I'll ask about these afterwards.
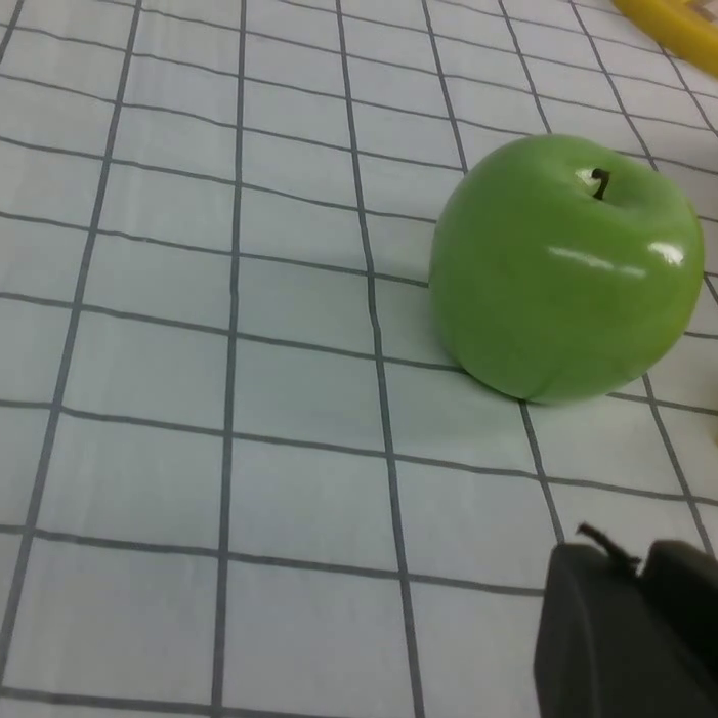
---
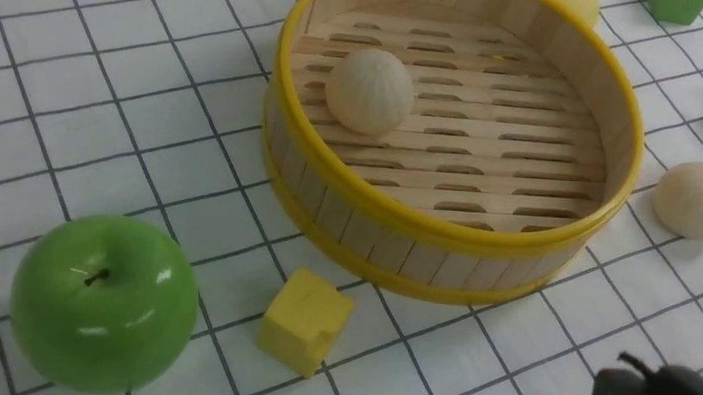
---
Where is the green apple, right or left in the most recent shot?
left

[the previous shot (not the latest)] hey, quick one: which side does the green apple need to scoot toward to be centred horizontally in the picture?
left

